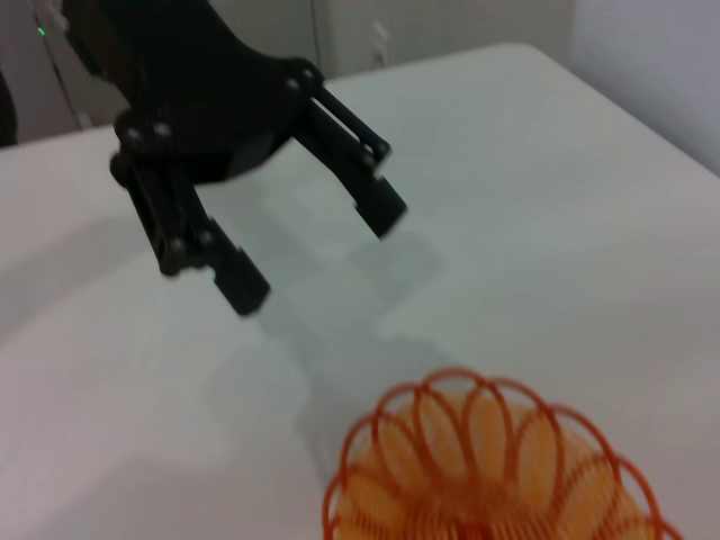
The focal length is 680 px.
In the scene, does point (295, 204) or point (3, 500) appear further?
point (295, 204)

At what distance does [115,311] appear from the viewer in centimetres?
45.9

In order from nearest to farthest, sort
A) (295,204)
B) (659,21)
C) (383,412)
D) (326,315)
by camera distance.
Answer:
(383,412) < (326,315) < (295,204) < (659,21)

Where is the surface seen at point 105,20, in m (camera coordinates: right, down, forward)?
(-0.090, -0.087, 0.237)

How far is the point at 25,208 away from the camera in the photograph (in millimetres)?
549

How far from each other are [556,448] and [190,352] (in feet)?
0.752

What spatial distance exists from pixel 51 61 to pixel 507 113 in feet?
5.002

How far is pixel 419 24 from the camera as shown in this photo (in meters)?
1.276

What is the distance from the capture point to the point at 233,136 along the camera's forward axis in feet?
0.784

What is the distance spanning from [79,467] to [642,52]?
0.605 meters

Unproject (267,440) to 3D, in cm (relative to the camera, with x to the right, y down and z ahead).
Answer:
(-5.6, 9.3, 38.0)

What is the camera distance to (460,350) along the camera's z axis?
0.428m

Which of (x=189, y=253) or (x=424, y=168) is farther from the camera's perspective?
(x=424, y=168)

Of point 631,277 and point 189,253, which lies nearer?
point 189,253

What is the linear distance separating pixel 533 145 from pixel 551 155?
21 millimetres

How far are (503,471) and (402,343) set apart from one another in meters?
0.122

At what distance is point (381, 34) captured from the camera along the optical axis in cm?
150.0

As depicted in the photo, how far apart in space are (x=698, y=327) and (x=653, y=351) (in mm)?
40

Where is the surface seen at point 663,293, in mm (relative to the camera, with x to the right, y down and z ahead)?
(200, 14, 464)

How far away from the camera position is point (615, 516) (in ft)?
0.972

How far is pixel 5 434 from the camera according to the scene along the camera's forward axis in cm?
38.6

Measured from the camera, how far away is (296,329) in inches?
17.48

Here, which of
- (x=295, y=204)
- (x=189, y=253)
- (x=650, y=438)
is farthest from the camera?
(x=295, y=204)
